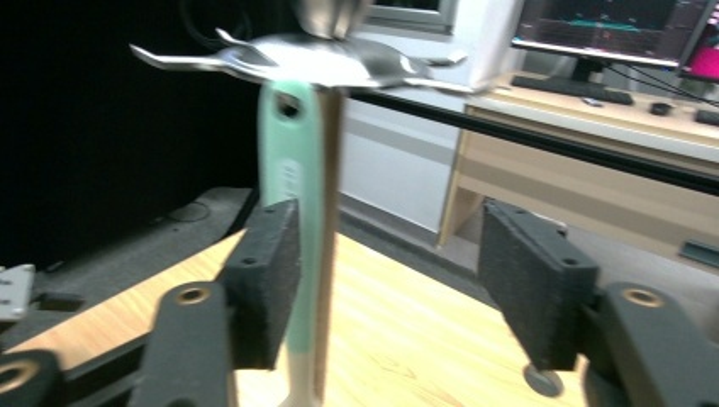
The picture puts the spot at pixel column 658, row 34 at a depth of 1297 mm.
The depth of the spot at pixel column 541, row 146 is 1038 mm.
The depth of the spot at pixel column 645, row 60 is 1346 mm.
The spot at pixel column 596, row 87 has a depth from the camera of 1519 mm.
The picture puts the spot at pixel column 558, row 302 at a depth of 71 mm.
